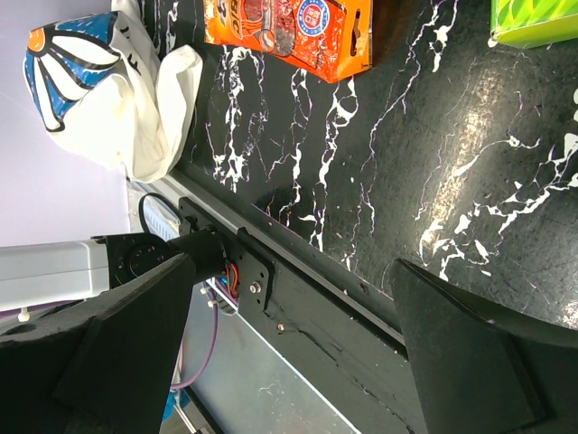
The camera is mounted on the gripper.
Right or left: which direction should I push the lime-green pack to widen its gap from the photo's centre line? right
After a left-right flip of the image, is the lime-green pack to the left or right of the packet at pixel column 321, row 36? left
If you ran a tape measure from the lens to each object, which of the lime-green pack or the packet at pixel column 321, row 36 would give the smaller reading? the lime-green pack
